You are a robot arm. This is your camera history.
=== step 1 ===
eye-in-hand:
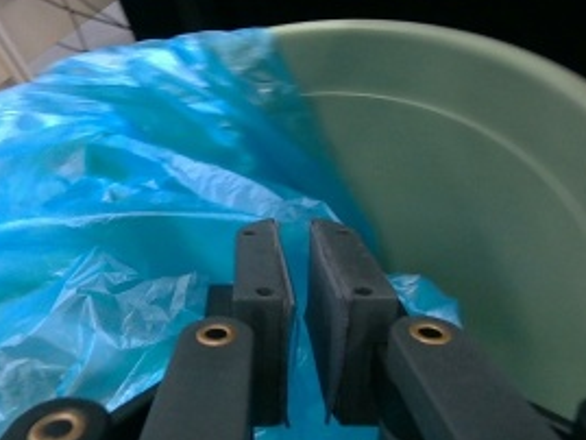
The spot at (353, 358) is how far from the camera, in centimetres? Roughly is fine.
8 centimeters
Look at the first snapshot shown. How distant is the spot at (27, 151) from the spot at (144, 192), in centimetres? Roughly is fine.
4 centimeters
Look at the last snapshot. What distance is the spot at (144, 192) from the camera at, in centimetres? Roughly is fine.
15 centimeters
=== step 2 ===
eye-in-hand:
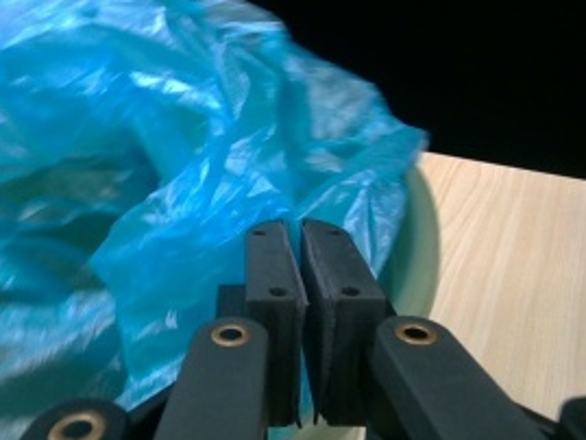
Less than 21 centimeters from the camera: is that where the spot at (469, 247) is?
No
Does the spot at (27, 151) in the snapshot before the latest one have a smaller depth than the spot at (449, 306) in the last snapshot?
Yes
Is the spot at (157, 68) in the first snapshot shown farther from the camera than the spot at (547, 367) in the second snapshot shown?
No
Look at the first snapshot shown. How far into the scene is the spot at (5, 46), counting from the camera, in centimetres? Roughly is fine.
133 centimeters
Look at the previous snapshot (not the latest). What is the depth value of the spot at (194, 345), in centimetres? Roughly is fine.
7 centimeters
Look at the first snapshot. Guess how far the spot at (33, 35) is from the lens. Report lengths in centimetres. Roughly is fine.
139 centimeters
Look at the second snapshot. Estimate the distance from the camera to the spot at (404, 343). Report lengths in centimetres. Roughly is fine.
7 centimeters
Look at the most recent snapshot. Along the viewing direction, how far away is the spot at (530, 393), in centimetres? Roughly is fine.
32 centimeters
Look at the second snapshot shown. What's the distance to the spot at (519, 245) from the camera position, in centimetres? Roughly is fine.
43 centimeters
